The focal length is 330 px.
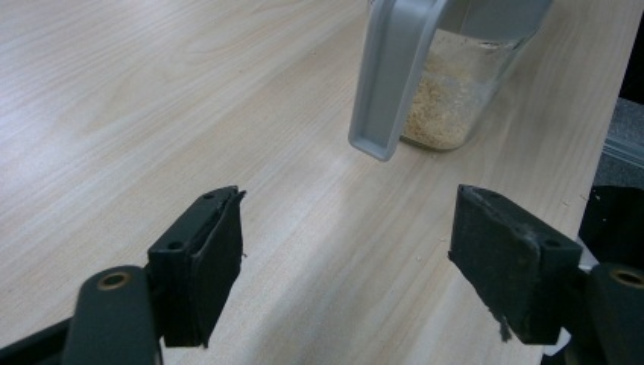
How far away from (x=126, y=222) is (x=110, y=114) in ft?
0.260

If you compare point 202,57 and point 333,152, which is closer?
point 333,152

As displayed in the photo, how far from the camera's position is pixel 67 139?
0.598 ft

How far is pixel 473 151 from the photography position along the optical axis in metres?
0.187

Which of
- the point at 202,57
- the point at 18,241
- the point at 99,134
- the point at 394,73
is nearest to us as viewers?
the point at 394,73

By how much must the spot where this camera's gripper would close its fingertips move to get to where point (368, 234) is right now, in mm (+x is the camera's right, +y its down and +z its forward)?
(12, 17, 42)

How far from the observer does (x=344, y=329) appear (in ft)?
0.431

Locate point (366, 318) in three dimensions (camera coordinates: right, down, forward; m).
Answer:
(0.018, 0.055, 0.134)

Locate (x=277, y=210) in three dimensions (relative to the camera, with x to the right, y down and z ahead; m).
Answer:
(-0.022, 0.014, 0.161)

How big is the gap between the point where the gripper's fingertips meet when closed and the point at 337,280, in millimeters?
45

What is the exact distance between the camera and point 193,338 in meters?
0.068

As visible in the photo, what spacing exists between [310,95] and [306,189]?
72 mm

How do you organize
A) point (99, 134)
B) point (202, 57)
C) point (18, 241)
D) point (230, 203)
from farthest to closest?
point (202, 57) → point (99, 134) → point (18, 241) → point (230, 203)

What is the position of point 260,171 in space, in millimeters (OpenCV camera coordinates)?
(-33, -6, 175)

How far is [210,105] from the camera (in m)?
0.202

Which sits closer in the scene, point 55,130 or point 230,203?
point 230,203

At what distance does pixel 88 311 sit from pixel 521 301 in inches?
3.37

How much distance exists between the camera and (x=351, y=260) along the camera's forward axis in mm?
148

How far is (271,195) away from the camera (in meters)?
0.167

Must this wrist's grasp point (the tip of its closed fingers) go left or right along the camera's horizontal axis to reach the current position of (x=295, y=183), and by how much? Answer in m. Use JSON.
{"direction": "left", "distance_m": 0.023}

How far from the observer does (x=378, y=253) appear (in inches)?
5.92

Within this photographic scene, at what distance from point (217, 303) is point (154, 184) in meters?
0.111

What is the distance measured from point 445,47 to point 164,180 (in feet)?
0.483

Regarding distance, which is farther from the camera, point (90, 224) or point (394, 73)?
point (90, 224)

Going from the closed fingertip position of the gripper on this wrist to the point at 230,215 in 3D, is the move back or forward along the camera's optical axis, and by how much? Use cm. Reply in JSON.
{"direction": "back", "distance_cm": 2.6}

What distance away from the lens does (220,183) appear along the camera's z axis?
0.169 m

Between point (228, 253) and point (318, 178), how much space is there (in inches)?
3.64
